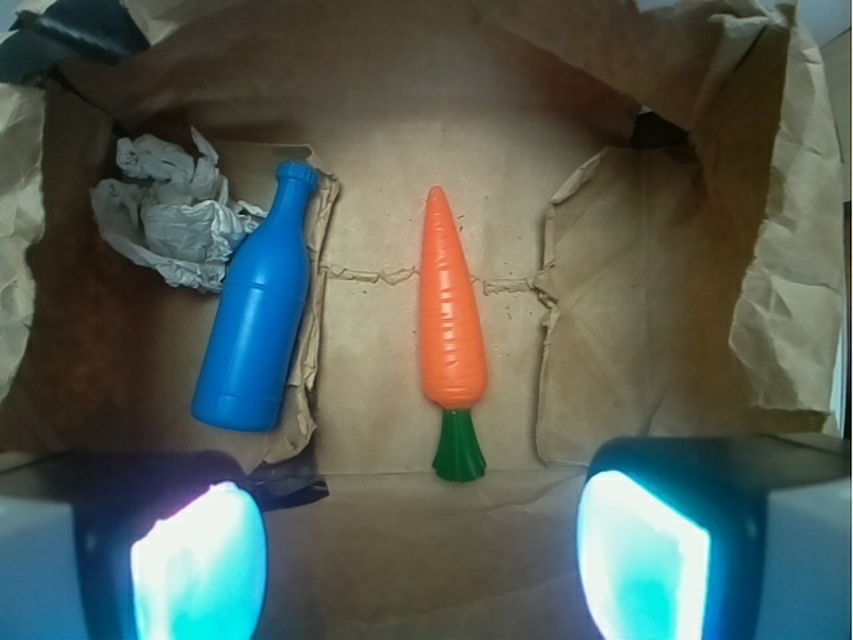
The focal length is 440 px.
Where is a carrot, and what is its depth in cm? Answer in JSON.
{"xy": [451, 303], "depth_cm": 19.2}
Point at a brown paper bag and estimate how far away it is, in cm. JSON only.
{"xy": [787, 267], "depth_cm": 10.7}
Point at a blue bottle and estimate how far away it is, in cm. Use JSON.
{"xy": [256, 308], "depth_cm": 17.3}
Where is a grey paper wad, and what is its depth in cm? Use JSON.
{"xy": [173, 212], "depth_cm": 16.5}
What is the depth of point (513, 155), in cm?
21.0
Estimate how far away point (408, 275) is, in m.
0.21
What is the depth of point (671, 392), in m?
0.20
